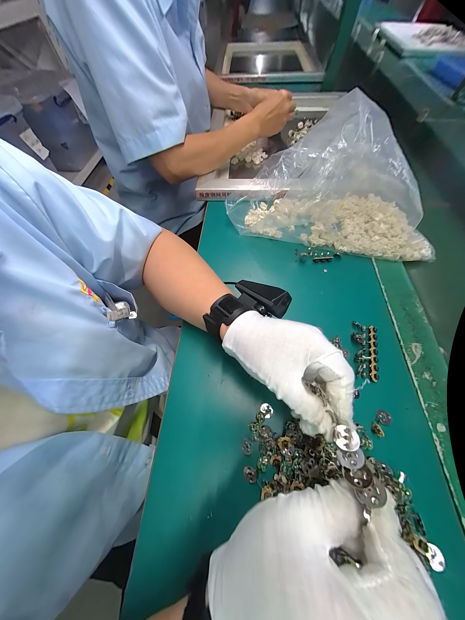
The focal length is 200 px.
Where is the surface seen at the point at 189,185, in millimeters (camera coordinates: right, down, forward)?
(-119, -339, 537)

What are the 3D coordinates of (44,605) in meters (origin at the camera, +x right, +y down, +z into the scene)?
(-0.144, 0.226, 0.150)

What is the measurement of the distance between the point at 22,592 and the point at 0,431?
10.8 centimetres

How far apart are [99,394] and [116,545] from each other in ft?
0.944

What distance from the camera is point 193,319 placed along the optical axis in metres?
0.252

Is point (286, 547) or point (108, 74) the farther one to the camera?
point (108, 74)

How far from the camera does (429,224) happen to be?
0.438 m

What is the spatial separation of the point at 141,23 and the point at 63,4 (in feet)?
0.370

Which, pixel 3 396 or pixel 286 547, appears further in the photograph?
pixel 3 396

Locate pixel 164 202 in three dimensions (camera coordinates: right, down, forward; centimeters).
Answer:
(-19.5, -30.9, 56.2)

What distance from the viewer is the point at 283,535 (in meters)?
0.110

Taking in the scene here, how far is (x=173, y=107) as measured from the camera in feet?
1.142

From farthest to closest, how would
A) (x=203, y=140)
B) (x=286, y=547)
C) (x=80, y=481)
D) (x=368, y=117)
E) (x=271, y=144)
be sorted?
(x=271, y=144)
(x=203, y=140)
(x=368, y=117)
(x=80, y=481)
(x=286, y=547)

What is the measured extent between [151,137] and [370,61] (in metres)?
1.510

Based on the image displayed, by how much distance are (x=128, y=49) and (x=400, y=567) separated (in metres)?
0.588

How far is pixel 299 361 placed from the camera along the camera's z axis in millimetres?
156

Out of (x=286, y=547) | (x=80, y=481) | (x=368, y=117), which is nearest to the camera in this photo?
(x=286, y=547)

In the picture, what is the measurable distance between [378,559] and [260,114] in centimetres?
66.4

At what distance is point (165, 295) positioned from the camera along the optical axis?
0.887 ft

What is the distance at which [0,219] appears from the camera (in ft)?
0.484

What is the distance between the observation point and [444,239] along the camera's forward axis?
47.9 centimetres

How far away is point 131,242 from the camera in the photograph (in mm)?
258

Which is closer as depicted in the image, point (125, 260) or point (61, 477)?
point (61, 477)
